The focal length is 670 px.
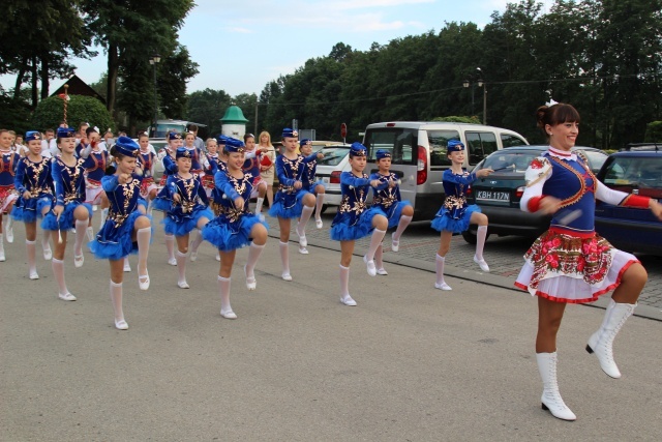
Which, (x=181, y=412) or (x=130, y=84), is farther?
(x=130, y=84)

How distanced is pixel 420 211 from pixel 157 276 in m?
5.29

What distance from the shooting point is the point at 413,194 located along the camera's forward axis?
12.5 m

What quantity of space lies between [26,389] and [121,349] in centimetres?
111

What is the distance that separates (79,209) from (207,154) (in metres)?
4.69

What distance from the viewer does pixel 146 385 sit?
4.94m

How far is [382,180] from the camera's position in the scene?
8.52 m

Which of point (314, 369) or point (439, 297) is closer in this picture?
point (314, 369)

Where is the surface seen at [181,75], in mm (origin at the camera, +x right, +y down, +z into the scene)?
(-12944, -12631, 58031)

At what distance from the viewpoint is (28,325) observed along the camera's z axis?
6.61 m

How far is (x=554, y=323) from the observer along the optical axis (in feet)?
14.7

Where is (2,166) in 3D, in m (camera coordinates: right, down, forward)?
(-5.29, -0.88, 10.79)

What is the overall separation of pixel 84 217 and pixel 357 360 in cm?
435

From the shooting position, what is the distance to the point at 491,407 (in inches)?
179

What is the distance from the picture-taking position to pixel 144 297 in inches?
315

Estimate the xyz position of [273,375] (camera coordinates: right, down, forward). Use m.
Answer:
(-0.44, 1.19, 5.18)

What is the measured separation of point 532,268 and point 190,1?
1973 inches

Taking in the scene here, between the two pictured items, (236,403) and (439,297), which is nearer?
(236,403)

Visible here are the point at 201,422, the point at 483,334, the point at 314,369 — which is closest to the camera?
the point at 201,422

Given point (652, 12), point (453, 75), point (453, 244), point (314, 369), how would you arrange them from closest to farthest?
point (314, 369) < point (453, 244) < point (652, 12) < point (453, 75)

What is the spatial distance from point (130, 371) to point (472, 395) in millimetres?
2630

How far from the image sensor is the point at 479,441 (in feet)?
13.2

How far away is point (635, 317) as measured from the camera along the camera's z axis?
23.7 feet
